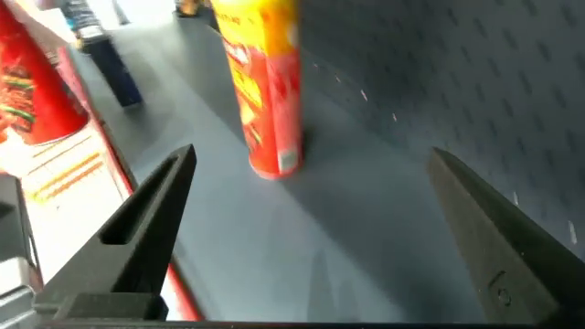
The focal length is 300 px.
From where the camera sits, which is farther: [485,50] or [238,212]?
[238,212]

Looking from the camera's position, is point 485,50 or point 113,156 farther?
point 113,156

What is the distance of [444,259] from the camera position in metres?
0.30

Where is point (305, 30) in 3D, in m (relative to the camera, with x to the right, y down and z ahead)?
(0.021, -0.189, 0.424)

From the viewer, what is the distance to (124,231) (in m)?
0.08

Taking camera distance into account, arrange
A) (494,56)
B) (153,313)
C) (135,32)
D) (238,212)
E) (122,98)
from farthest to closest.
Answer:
(135,32) > (122,98) > (238,212) > (494,56) > (153,313)

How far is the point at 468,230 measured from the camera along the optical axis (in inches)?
3.66

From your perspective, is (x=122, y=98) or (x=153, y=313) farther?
(x=122, y=98)

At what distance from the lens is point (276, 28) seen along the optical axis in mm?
226

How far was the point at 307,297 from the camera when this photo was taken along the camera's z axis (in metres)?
0.28

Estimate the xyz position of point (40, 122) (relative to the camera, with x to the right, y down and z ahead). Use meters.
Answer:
(-0.247, -0.040, 0.293)

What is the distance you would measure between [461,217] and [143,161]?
0.38 metres

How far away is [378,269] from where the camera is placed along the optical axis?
0.30 metres

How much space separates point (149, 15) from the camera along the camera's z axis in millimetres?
665

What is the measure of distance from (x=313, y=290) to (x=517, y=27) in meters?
0.28

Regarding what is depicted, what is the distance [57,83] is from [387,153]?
380mm

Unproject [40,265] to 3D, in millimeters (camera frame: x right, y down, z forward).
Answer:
(-398, 162, 472)

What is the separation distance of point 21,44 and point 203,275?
0.888 ft

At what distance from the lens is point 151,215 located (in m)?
0.08

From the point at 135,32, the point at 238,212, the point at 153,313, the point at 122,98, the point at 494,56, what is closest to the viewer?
the point at 153,313

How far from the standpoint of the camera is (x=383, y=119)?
0.40 metres

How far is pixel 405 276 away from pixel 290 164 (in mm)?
169

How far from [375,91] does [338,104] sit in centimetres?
7.9
